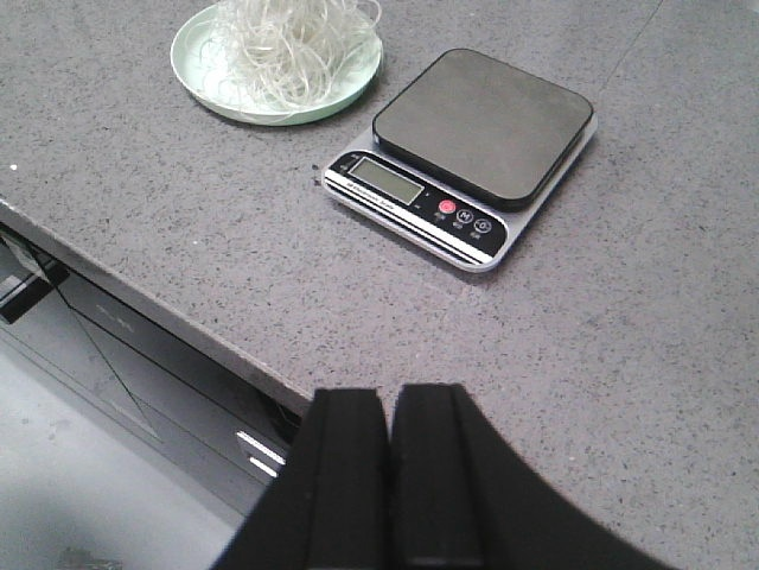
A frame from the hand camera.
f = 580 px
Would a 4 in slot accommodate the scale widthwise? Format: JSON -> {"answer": false}
